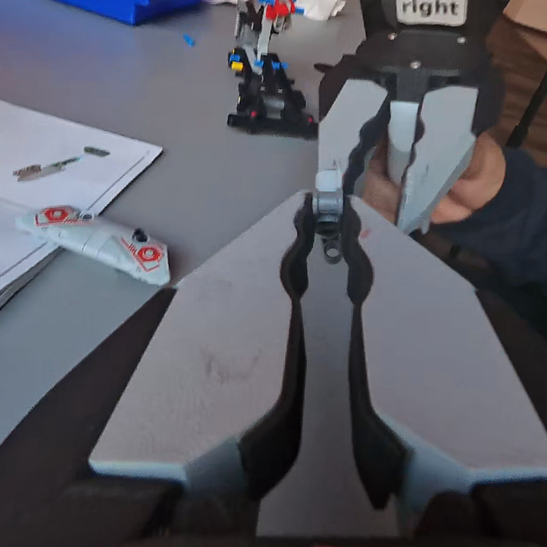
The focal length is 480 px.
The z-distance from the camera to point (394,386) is 0.07 metres.
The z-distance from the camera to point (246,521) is 0.17 metres.
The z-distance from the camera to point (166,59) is 0.48 metres.
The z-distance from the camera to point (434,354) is 0.08 metres.
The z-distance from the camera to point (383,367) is 0.08 metres.
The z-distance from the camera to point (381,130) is 0.23 metres.
